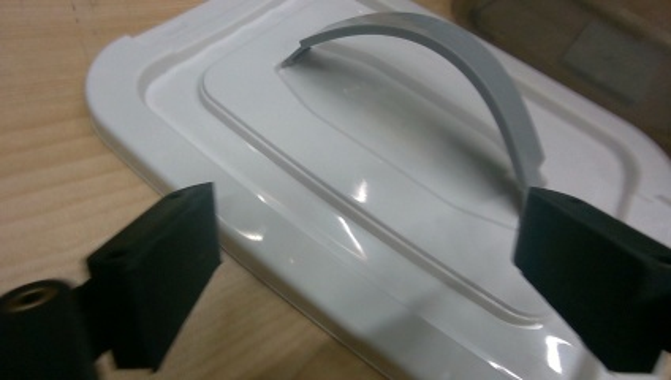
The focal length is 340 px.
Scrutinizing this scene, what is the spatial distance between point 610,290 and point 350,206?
0.09m

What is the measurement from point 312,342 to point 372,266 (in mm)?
35

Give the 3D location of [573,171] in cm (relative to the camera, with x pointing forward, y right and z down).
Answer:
(17.0, 11.9, -0.9)

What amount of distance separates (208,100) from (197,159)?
0.04m

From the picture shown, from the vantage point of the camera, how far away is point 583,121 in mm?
189

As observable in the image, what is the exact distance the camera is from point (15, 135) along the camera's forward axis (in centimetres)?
13.2

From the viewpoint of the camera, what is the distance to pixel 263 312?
117 millimetres

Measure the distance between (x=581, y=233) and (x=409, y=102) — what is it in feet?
0.39

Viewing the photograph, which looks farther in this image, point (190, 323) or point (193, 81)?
point (193, 81)

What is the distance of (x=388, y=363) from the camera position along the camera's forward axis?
0.11 m

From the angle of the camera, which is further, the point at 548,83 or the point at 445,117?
the point at 548,83

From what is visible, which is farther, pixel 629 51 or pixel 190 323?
pixel 629 51

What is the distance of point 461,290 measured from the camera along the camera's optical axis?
132 mm

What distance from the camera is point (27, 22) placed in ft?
0.53

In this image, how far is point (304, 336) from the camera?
115 mm

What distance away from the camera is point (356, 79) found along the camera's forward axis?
0.18 meters

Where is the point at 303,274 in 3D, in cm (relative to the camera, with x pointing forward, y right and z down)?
(11.8, -1.1, 2.9)

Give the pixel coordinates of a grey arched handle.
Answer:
[466,72]
